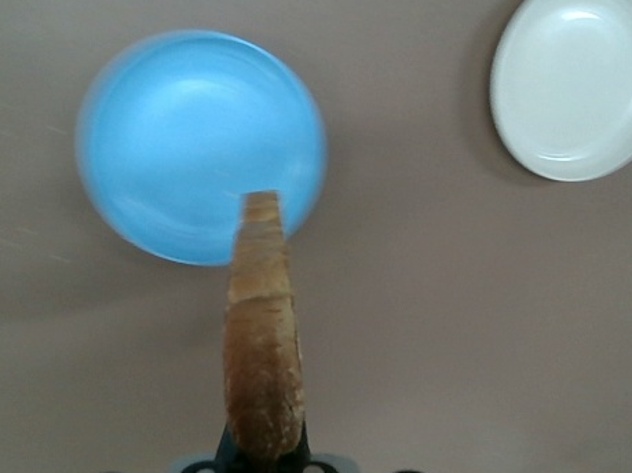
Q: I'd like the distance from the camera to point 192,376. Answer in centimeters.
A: Somewhere near 54.1 centimeters.
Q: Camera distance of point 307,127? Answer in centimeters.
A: Depth: 46.7 centimeters.
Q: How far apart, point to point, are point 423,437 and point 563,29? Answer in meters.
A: Best guess: 0.466 meters.
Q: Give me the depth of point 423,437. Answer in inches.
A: Close to 25.0 inches.
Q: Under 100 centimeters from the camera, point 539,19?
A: yep
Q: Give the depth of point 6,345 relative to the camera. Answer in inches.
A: Close to 19.2 inches.
